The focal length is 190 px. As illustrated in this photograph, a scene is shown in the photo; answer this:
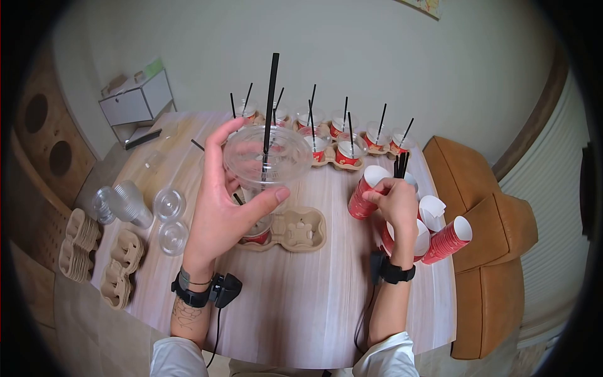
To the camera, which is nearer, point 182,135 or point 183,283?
point 183,283

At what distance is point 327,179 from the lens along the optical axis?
565mm

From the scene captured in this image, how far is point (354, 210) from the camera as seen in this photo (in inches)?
18.98

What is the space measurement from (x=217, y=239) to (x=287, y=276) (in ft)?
0.890

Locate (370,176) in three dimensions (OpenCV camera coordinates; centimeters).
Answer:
(15.4, -3.3, 40.6)

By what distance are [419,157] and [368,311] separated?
0.622m

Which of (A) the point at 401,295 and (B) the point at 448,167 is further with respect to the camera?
(B) the point at 448,167

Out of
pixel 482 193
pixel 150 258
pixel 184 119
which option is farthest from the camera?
pixel 482 193

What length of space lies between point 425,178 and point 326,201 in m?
0.423

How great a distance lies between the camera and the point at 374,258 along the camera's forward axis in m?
0.358

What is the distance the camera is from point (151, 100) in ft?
3.838

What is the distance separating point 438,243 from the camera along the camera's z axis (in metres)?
0.379

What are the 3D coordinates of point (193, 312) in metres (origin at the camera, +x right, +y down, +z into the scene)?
(-0.163, 0.187, 0.219)

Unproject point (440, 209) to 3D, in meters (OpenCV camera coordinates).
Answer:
(0.447, 0.059, 0.502)

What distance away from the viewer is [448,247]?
0.350 m

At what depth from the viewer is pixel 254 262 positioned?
41.4 centimetres

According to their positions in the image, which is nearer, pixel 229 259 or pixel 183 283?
pixel 183 283

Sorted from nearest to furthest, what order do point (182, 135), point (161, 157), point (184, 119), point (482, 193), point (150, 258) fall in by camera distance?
point (150, 258)
point (161, 157)
point (182, 135)
point (184, 119)
point (482, 193)

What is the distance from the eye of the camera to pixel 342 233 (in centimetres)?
47.4

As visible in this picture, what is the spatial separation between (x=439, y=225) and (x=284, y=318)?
53.9cm

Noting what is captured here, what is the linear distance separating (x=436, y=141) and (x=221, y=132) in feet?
6.427

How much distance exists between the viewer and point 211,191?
182 mm

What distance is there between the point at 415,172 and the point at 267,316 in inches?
26.50
